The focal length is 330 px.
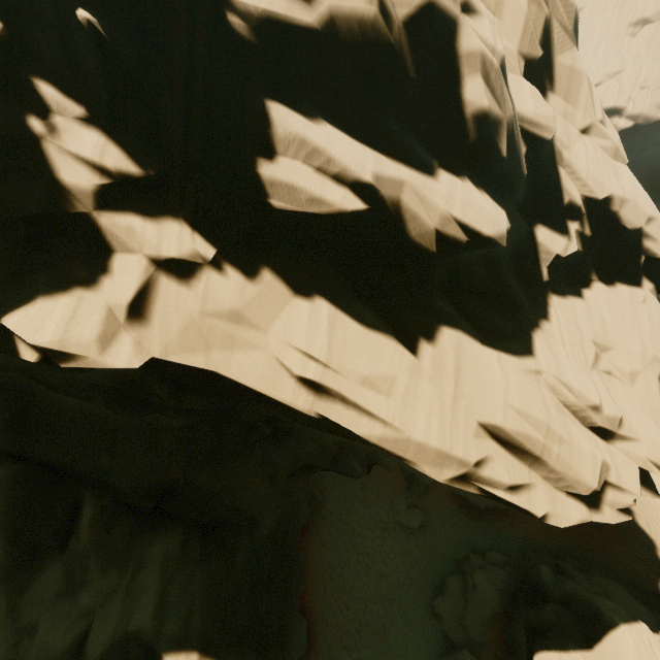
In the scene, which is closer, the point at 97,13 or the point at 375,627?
the point at 97,13

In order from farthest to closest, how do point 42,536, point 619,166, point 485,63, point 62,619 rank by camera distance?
point 619,166
point 42,536
point 62,619
point 485,63

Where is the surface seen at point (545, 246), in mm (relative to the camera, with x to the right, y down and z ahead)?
(6368, -2459, 9773)

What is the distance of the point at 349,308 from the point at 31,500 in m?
9.70

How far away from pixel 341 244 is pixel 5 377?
28.9 ft

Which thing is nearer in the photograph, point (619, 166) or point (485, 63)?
point (485, 63)

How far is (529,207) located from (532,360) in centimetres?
456

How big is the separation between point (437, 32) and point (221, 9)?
12.8 ft

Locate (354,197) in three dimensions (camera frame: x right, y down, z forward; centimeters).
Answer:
(45, -248, 618)

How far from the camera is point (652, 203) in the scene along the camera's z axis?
11.4 metres

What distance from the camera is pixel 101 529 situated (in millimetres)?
9102

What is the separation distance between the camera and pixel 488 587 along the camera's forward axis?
17609 millimetres

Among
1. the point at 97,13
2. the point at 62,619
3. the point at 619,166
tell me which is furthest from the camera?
the point at 619,166

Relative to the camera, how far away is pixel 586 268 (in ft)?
36.9

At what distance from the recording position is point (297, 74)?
611cm

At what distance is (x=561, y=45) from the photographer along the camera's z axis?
1032 cm

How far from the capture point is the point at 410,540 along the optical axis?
19.9 metres

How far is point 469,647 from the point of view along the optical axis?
15625mm

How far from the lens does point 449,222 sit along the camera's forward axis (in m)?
6.89

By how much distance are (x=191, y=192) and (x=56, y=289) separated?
2.97m

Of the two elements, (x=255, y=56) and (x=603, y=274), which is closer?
(x=255, y=56)

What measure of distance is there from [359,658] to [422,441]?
574 inches

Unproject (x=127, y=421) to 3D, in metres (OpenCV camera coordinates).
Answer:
(-5.79, 2.61, 9.43)
